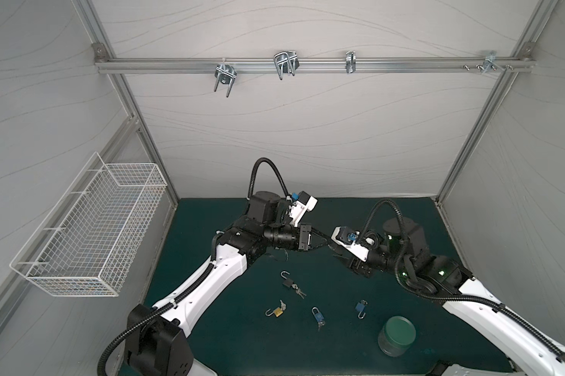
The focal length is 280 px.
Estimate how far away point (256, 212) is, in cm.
60.3
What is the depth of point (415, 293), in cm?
50.0
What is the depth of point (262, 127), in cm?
98.8
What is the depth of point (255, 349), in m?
0.84
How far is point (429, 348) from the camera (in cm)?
83.7
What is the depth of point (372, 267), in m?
0.62
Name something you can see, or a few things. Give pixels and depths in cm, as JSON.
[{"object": "blue padlock with keys", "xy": [319, 318], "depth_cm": 89.4}, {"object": "brass padlock with key", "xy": [279, 311], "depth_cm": 90.6}, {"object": "white wire basket", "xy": [90, 240], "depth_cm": 69.9}, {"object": "small blue padlock", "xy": [360, 306], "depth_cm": 92.3}]
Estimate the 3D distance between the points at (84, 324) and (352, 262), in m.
0.70
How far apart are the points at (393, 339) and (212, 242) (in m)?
0.54
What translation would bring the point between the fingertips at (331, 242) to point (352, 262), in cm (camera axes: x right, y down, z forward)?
3.9, 3.9, -7.7
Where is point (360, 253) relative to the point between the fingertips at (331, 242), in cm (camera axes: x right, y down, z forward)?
5.4, 1.7, -9.4
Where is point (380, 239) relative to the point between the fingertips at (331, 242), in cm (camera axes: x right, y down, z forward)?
10.8, -1.3, -6.0
